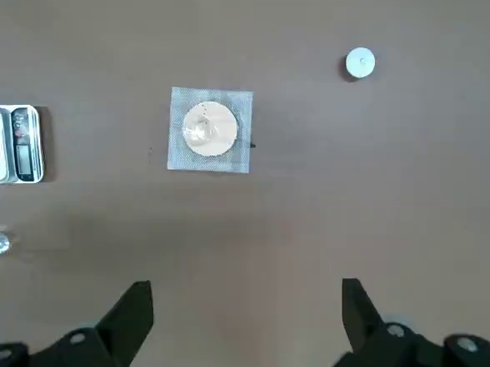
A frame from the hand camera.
Forward gap along the approach axis between gripper tips and the small stand at pixel (211,128)?
Options: 348 mm | 164 mm

348 mm

You're looking through the wrist camera. How would you move to aim straight at the small stand at pixel (211,128)?
Options: right: 79 mm, up: 76 mm | left: 79 mm, down: 76 mm | left: 79 mm, up: 76 mm | right: 79 mm, down: 76 mm

left: 79 mm, up: 76 mm

